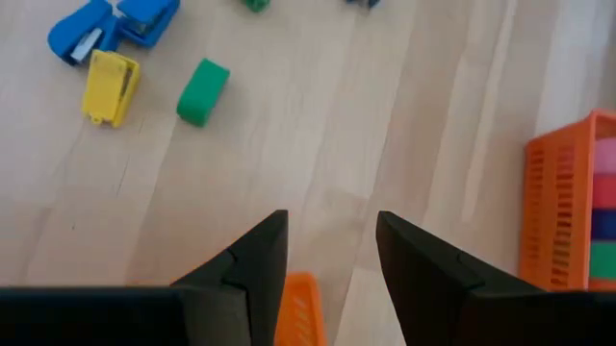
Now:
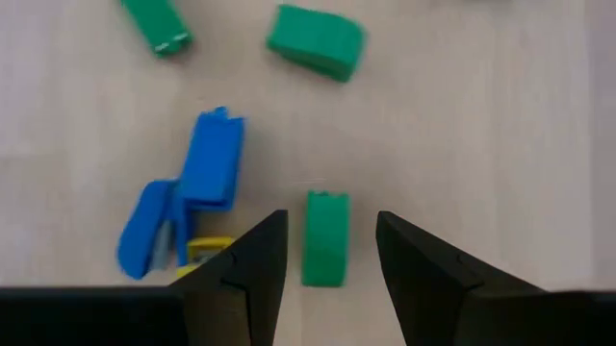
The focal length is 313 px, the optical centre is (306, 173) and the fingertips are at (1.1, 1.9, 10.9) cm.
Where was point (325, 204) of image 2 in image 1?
[208, 71]
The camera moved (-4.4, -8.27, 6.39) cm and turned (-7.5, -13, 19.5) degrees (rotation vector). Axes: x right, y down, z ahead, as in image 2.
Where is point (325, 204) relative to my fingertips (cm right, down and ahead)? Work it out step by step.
Same point in image 1: (208, 71)
Lens distortion: small
With the camera's turn undone = (208, 71) rotated by (7.5, 13, -19.5) degrees = (244, 58)
Shift in y = 58 - 204 = -146 px
Pixels from centre = 58 - 173 = -115 px
Depth = (focal length * move down - pixels from centre * move ahead) / shift = (313 * (-8.27) - (-115) * 6.39) / (-146) = (-2588.51 - (-734.85)) / (-146) = -1853.66 / (-146) = 12.7 cm
Right of the camera = (x - centre x) * depth / focal length = (325 - 306) * 12.7 / 313 = 0.8 cm
Down from the camera = (y - centre y) * depth / focal length = (204 - 173) * 12.7 / 313 = 1.3 cm
Offset = (right, down, depth) - fingertips = (0.8, 1.3, 12.7) - (1.1, 1.9, 10.9) = (-0.3, -0.6, 1.8) cm
Is that point where the fingertips would close? no
